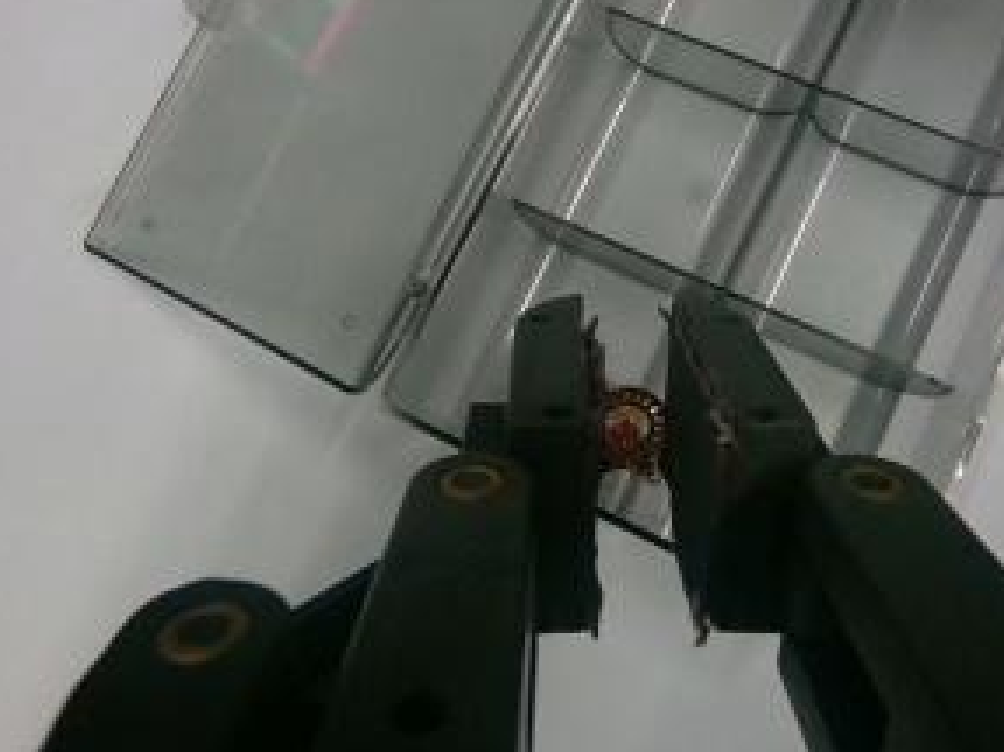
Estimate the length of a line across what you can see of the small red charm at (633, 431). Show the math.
True size ~ 1.0 cm
Opposite edges: (633, 389), (633, 473)
Size in pixels = 473 - 389 = 84 px
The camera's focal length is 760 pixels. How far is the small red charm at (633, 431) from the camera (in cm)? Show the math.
Depth = focal length * true size / size in pixels = 760 * 1.0 / 84 = 9.0 cm
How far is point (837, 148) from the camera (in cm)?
21.4
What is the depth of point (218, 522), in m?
0.224
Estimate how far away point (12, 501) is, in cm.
23.2
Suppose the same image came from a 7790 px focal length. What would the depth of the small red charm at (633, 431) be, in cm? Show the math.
Depth = focal length * true size / size in pixels = 7790 * 1.0 / 84 = 92.7 cm
